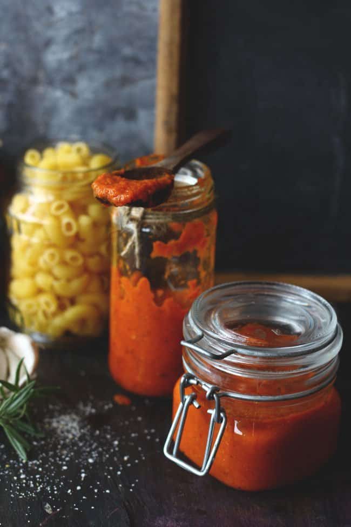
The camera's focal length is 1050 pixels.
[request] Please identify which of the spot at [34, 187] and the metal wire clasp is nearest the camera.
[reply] The metal wire clasp.
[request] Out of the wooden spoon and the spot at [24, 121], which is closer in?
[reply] The wooden spoon.
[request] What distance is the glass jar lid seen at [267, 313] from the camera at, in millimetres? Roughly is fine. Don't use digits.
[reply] Six hundred sixty millimetres.
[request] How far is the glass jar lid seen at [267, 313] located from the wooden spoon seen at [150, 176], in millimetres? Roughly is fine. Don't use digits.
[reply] One hundred twelve millimetres.
